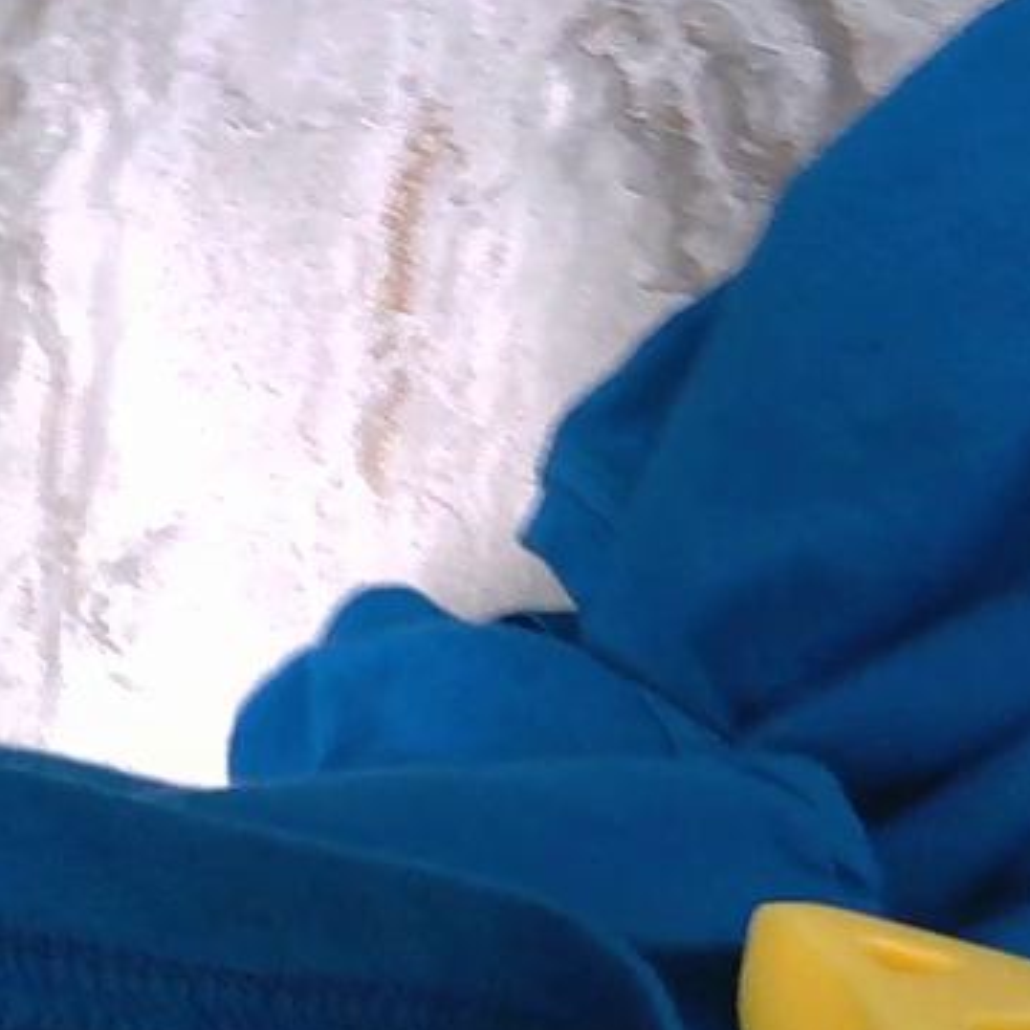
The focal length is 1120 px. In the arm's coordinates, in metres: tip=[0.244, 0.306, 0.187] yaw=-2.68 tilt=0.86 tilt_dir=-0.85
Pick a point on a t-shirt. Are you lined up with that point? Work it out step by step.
T-shirt: pixel (965, 486)
Spot straight below the gripper: (603, 976)
Error right in the picture ≈ 0.084 m
Error up in the picture ≈ 0.088 m
Picture right, in the arm's axes = (cos(yaw), sin(yaw)) = (cos(-2.68), sin(-2.68)) = (-0.895, -0.445)
Picture up, in the arm's axes = (-sin(yaw), cos(yaw)) = (0.445, -0.895)
Move = error right * picture right + error up * picture up = 0.084 * (-0.895, -0.445) + 0.088 * (0.445, -0.895) = (-0.036, -0.116) m
New position = tip + move = (0.244, 0.306) + (-0.036, -0.116) = (0.208, 0.190) m
Length of the move = sqrt((-0.036)^2 + (-0.116)^2) = 0.121 m
Lined up (within 0.02 m)? 0.121 >= 0.02, so no
